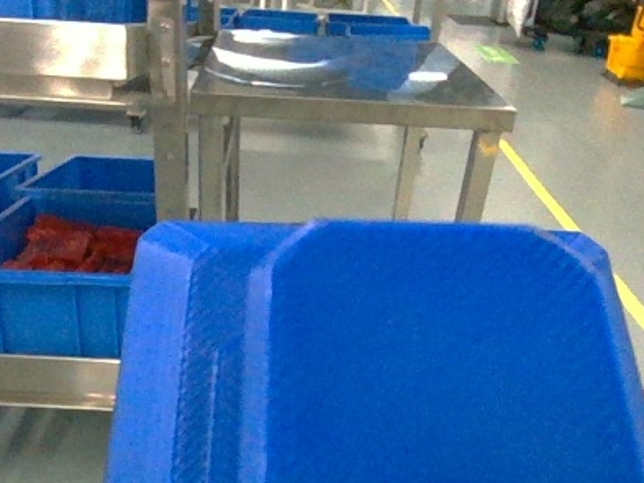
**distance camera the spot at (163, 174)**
I'd estimate 108.5 centimetres.

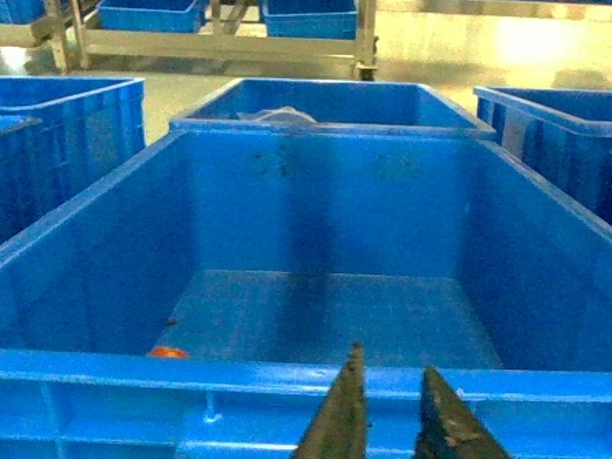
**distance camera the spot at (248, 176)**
I'd estimate 57.3 centimetres.

